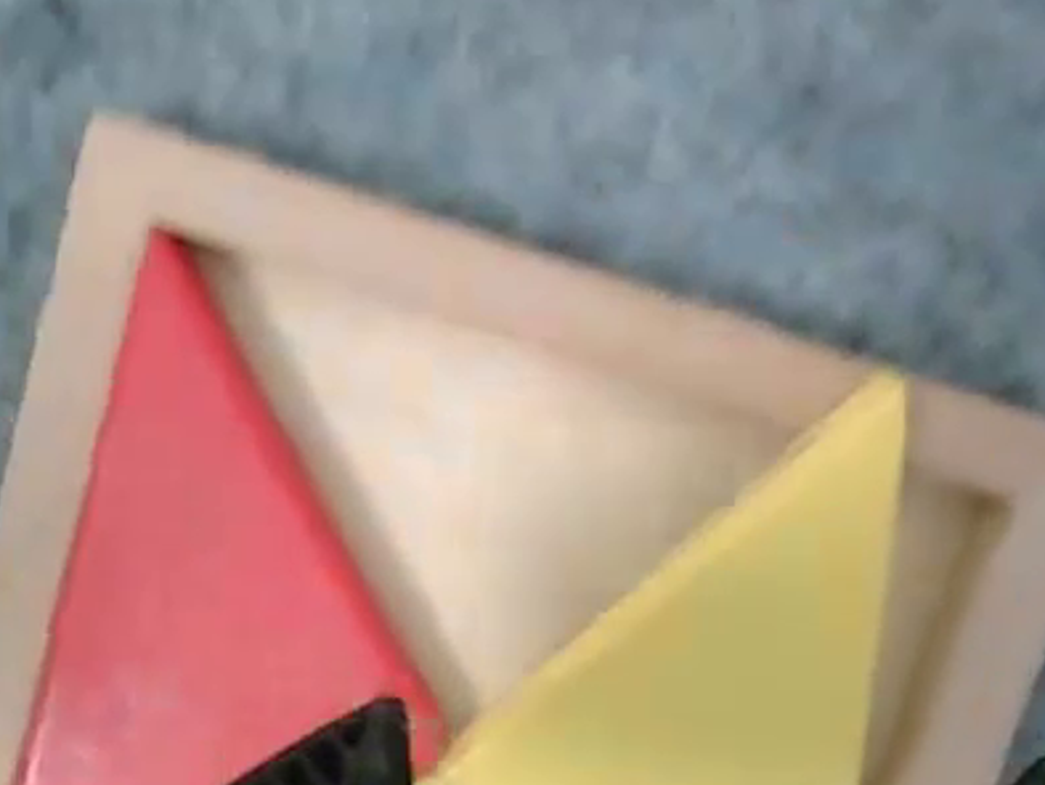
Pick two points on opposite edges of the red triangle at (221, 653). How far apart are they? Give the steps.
Physical size: about 4.9 cm
Edges: (55, 613), (439, 707)
Size in pixels = sqrt((439 - 55)^2 + (707 - 613)^2) = 395 px
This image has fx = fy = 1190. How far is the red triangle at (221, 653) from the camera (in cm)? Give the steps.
Distance from the camera = focal length * physical size / size in pixels = 1190 * 4.9 / 395 = 14.8 cm
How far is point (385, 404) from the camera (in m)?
0.145
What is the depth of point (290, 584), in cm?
14.7
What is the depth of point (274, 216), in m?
0.138
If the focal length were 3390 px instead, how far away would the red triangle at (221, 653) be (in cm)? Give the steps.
Distance from the camera = focal length * physical size / size in pixels = 3390 * 4.9 / 395 = 42.1 cm
